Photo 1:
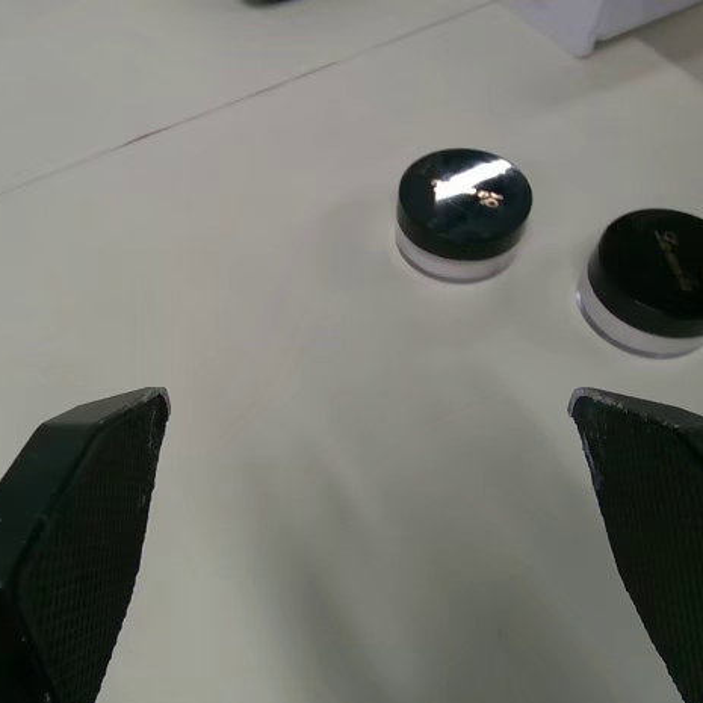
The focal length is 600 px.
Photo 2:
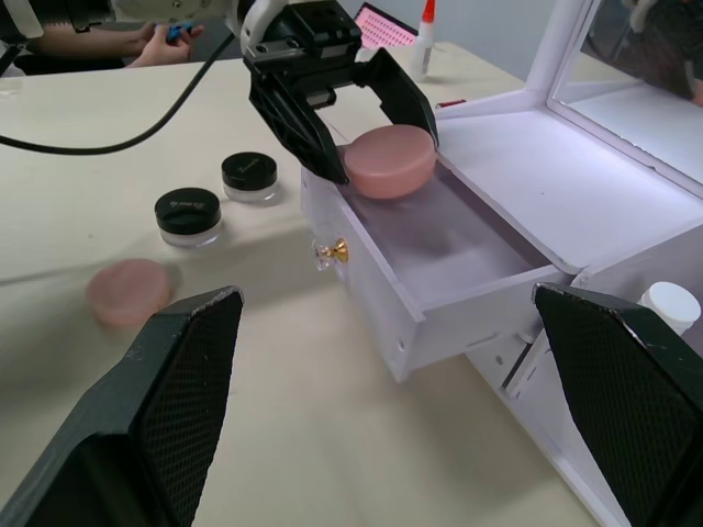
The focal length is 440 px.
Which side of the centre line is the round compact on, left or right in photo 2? Left.
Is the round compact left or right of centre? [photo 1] Right.
